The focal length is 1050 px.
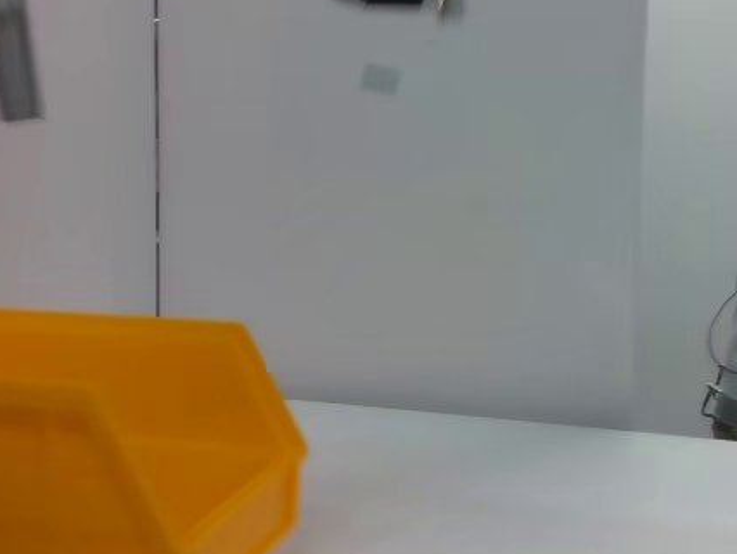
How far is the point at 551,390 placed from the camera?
82.4 centimetres

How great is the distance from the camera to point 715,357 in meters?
2.007

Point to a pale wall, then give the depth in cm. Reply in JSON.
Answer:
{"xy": [395, 217], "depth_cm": 84.3}

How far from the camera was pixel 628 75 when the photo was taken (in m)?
0.787

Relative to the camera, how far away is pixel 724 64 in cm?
226.9

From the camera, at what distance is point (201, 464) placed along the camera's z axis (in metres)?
0.517

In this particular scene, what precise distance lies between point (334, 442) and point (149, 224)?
28.4 cm

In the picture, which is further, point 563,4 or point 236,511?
point 563,4

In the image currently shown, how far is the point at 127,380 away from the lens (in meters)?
0.531

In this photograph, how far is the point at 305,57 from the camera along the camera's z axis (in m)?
0.849

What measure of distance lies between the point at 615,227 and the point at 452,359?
0.164 meters

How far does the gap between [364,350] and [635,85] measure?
0.298 meters

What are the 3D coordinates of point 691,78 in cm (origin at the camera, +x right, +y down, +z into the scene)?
(70.1, -43.2, 229.0)

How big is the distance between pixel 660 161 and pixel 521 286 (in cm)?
161.7

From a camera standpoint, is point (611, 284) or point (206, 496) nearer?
point (206, 496)

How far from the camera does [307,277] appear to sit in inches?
34.31

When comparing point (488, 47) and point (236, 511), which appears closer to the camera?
point (236, 511)

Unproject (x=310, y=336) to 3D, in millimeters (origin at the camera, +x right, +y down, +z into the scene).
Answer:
(-48, 50, 876)
